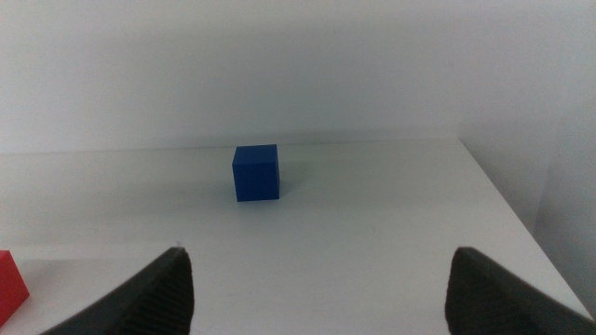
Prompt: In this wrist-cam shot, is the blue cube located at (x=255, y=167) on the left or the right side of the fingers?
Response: left

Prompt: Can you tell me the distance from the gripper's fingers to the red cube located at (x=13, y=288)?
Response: ~350 mm

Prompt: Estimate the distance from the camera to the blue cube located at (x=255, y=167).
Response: ~485 mm

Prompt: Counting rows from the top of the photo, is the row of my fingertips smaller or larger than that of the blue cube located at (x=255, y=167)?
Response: larger

